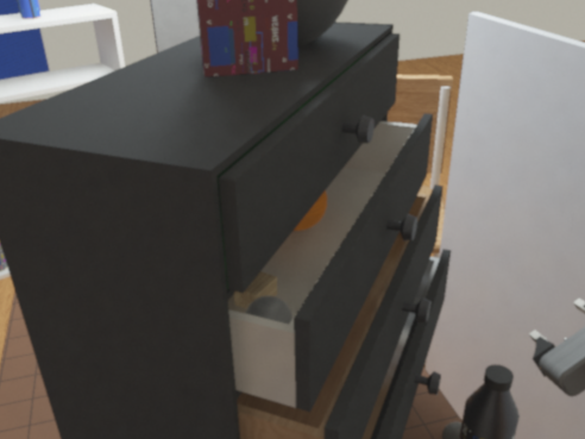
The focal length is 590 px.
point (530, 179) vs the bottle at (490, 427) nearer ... The bottle at (490, 427)
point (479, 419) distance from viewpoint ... 67.0 cm
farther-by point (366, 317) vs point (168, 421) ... 19.9 cm
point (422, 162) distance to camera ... 77.3 cm
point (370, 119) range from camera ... 57.4 cm
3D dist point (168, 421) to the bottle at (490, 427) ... 36.7 cm
